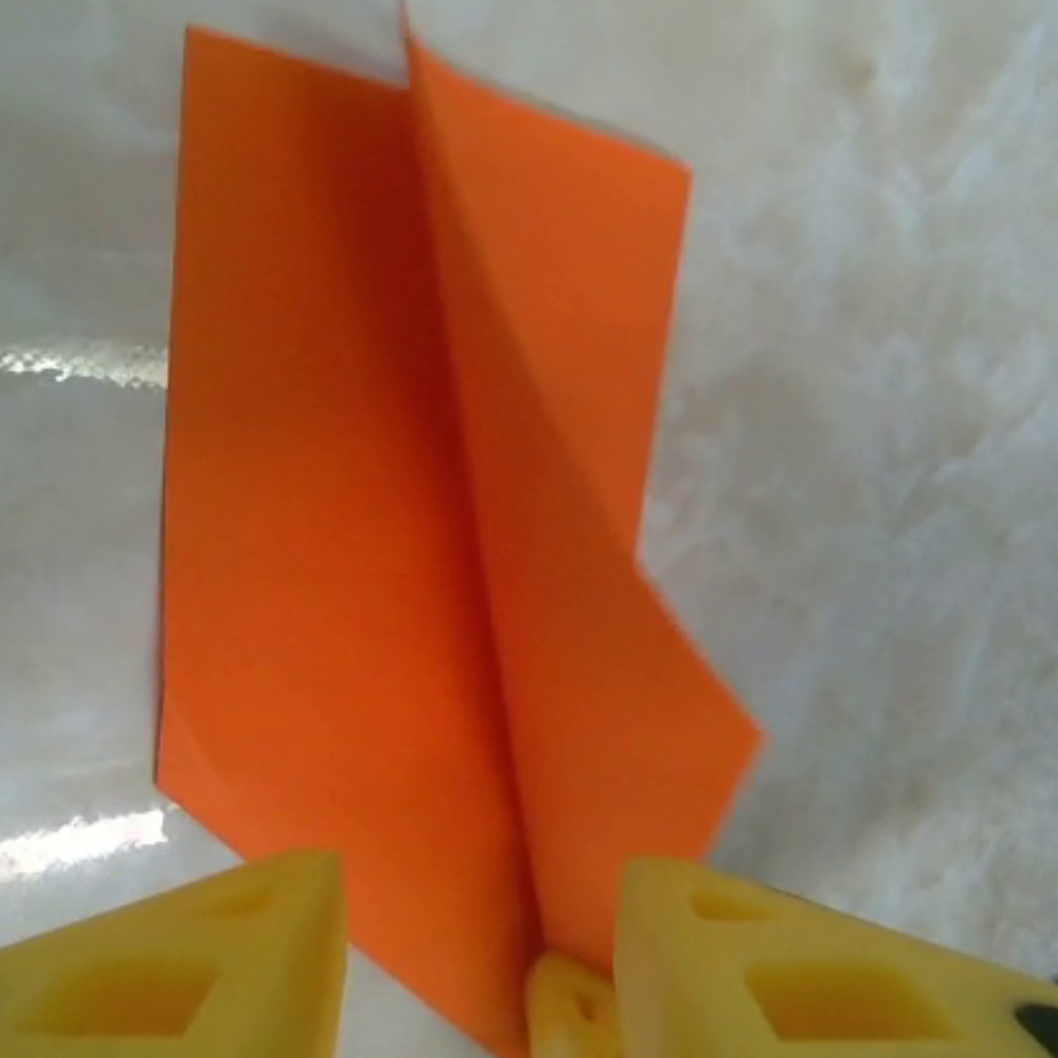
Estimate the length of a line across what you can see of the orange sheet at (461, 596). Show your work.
Actual span ≈ 15.9 cm
Edge pixels: (448, 1016), (478, 85)
Span in the image = √((478 − 448)² + (1016 − 85)²) = 931 px
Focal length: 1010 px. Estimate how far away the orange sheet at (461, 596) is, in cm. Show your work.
Depth = focal length × actual span / span in the image = 1010 × 15.9 / 931 = 17.2 cm
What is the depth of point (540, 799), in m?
0.178
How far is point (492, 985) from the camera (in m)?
0.191
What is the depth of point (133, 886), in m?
0.136
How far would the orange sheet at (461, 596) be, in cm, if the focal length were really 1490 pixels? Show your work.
Depth = focal length × actual span / span in the image = 1490 × 15.9 / 931 = 25.4 cm
